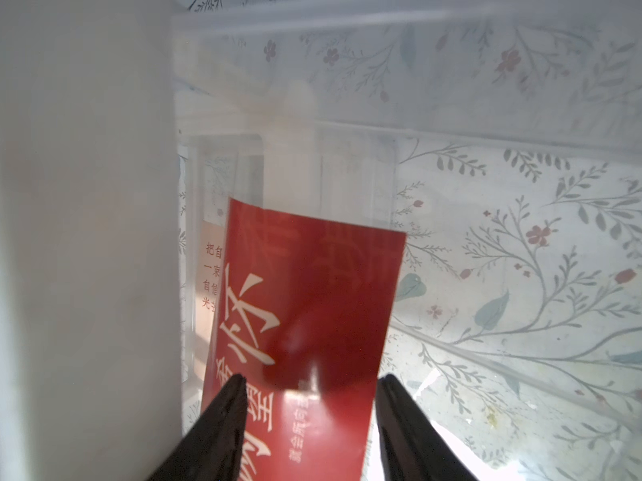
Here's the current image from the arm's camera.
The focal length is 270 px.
Input: For this image, determine the depth of the surface at 402,345.
Output: 238 millimeters
Input: In this picture, how far from the camera is the surface at 549,23?
Output: 172 millimeters
Input: From this vantage point, how far off is the surface at 597,254?
Output: 174 millimeters
Input: Work out how far the surface at 415,220 is from the camera's viewpoint.
Output: 223 millimeters
Input: Along the optical axis, what's the offset from the surface at 399,387 to the surface at 267,395?
Output: 24 millimeters
Input: depth from camera for the surface at 469,414
Output: 218 millimeters
